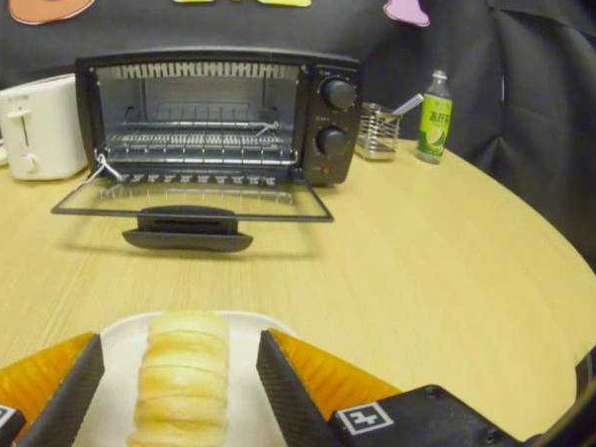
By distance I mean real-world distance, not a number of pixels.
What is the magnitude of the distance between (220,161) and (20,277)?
0.279m

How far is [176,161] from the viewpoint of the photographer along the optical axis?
37.0cm

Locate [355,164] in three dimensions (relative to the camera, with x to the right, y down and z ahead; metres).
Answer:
(0.104, -0.113, 0.541)

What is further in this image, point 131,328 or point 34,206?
point 34,206

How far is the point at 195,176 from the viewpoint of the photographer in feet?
1.244

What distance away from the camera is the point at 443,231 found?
368mm

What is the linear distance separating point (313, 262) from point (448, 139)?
0.854 m

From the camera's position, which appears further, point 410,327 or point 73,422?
point 410,327

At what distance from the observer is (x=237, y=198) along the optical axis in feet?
1.226

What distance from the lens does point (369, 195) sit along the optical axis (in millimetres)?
433

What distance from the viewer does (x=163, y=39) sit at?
22.28 inches

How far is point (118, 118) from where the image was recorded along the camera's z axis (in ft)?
1.224

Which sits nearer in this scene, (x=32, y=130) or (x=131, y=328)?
(x=131, y=328)

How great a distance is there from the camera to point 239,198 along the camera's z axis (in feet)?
1.228

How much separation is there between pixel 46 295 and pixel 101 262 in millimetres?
61

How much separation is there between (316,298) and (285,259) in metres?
0.056

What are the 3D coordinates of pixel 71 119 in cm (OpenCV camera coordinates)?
(-28.2, -16.0, 31.3)
